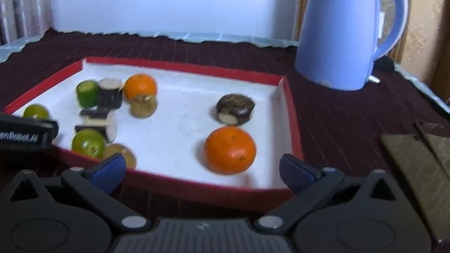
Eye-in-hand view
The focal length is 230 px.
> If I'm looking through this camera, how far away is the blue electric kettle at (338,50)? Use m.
Estimated at 0.338 metres.
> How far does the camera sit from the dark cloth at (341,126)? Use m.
Looks like 0.255 metres.
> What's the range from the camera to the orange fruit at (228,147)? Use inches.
Close to 7.1 inches.
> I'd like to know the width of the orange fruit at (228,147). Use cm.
I'd estimate 4.4 centimetres.
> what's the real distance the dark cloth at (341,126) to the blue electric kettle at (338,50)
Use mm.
153 millimetres
